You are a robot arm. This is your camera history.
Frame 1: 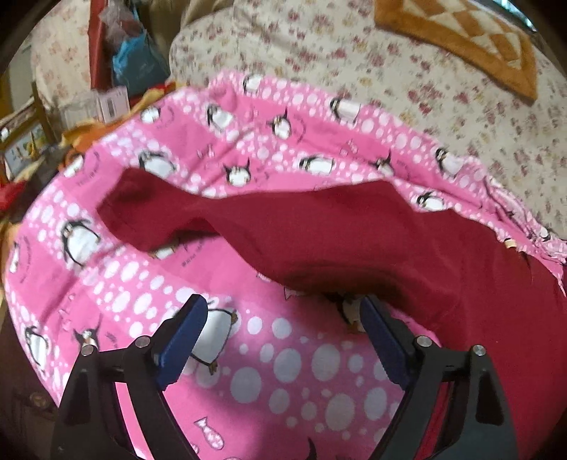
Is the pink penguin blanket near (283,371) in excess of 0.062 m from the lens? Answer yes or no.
yes
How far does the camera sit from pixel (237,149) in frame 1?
0.311 m
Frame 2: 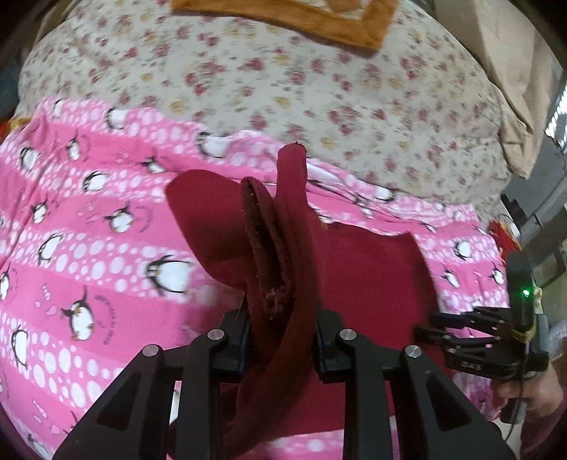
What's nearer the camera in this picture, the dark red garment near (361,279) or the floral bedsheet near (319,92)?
the dark red garment
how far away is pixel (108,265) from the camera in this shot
0.183 m
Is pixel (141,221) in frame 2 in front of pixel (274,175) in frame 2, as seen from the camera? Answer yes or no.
yes
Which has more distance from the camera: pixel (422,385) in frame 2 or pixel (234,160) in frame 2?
pixel (234,160) in frame 2
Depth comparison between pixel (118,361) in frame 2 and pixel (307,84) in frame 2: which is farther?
pixel (307,84) in frame 2
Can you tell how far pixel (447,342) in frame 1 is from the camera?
0.116 m
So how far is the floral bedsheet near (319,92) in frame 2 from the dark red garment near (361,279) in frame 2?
0.320 m
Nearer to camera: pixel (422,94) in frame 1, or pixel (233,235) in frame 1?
pixel (233,235) in frame 1
